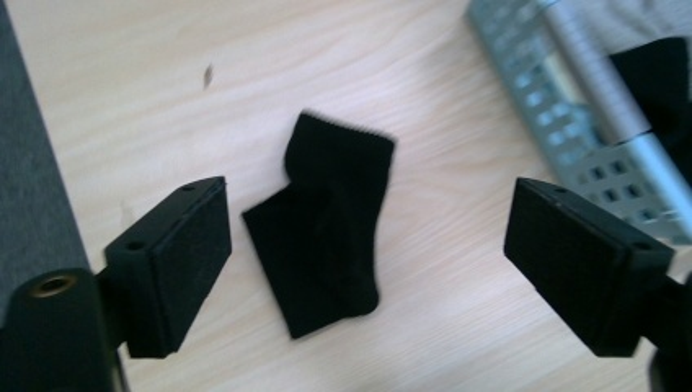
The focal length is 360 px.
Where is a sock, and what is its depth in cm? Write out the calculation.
Position in the image: (327, 221)
Edge pixels: (303, 335), (324, 120)
Apparent span = √((324 − 303)² + (335 − 120)²) = 216 px
Real span ≈ 14.0 cm
Distance = focal length × real span ÷ apparent span = 360 × 14.0 ÷ 216 = 23.3 cm
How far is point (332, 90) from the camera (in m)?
0.253
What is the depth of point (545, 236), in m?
0.088
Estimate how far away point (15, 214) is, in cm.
83.4
